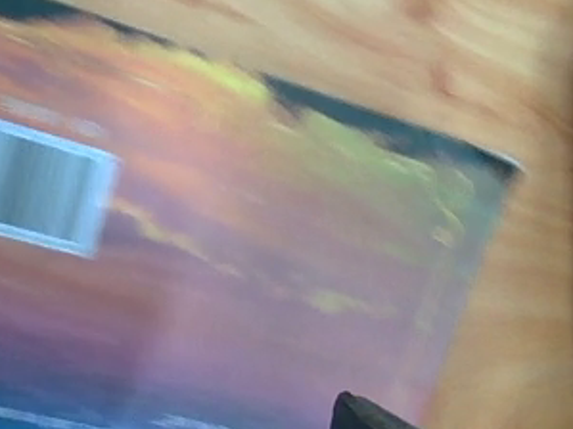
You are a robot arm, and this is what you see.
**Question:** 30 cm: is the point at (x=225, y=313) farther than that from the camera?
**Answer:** No

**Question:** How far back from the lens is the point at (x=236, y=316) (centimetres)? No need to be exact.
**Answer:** 19 cm

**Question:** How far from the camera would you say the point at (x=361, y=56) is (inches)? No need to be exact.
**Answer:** 9 in

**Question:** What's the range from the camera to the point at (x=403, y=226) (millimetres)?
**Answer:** 207 mm

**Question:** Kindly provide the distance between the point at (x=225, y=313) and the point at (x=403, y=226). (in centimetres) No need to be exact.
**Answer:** 5 cm

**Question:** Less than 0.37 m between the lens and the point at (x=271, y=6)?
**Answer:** Yes

